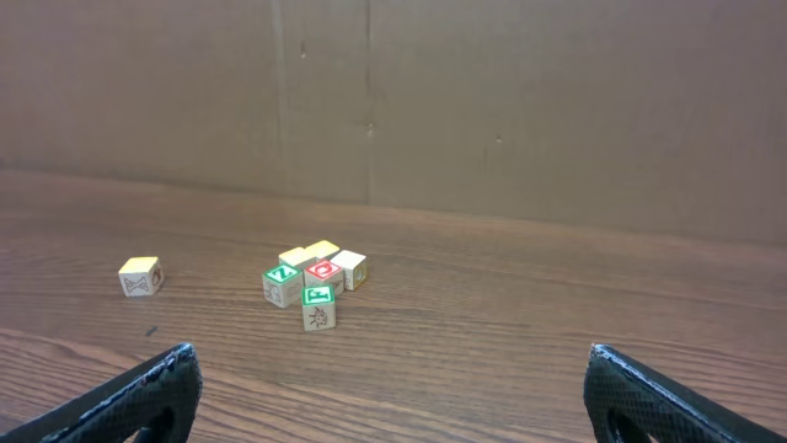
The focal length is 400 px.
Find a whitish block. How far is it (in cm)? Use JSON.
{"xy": [283, 278], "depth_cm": 40.4}
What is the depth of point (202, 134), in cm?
67.2
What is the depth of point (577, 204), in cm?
57.9
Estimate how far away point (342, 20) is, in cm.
54.7
